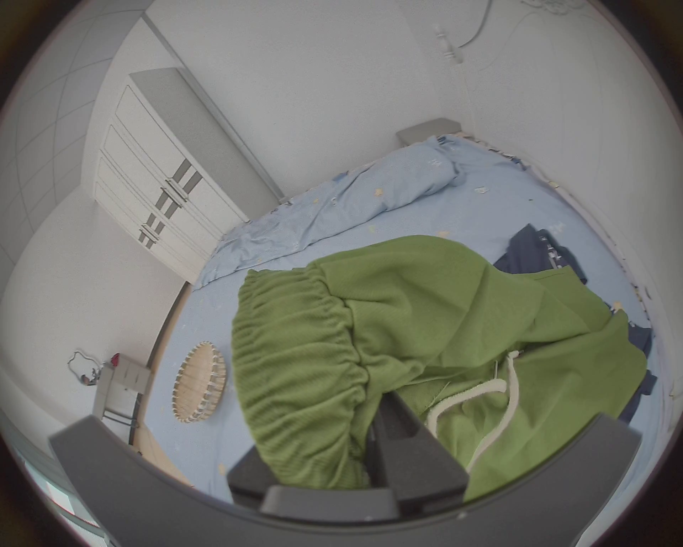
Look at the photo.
depth check: the spot at (217, 355) beyond the spot at (226, 270)? (Y/N)

N.

Looking at this photo, what's the depth of the spot at (293, 206) in mm?

854

Give me the depth of the spot at (266, 221). Answer in mm.

1005

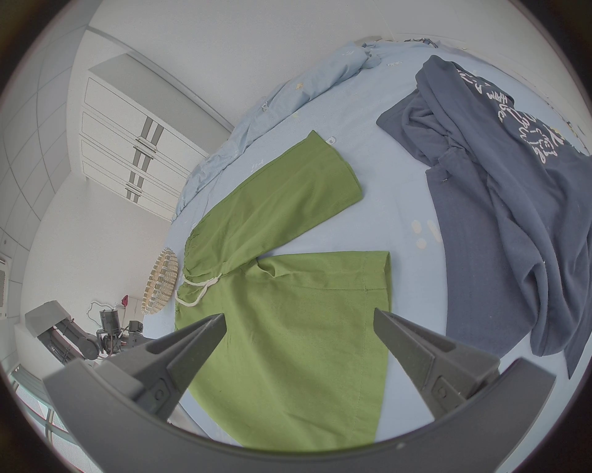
depth check: the spot at (333, 145) beyond the spot at (375, 233)? (Y/N)

Y.

Looking at this photo, what's the depth of the spot at (151, 256) in mm?

1978

Give me the depth of the spot at (195, 111). Answer in mm.

1124

